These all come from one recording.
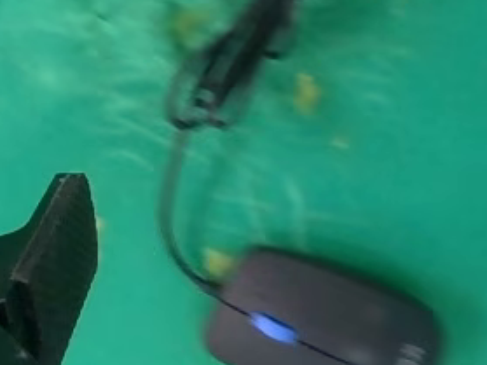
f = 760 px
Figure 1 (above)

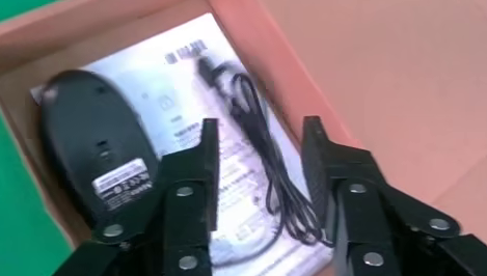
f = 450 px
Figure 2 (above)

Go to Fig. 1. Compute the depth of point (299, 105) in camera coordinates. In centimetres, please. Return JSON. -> {"value_cm": 35.8}
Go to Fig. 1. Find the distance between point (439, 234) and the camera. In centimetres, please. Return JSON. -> {"value_cm": 39.6}
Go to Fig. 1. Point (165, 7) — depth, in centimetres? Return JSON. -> {"value_cm": 33.2}
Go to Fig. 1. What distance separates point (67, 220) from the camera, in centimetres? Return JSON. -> {"value_cm": 13.6}
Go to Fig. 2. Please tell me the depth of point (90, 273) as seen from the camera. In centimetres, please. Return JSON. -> {"value_cm": 8.1}
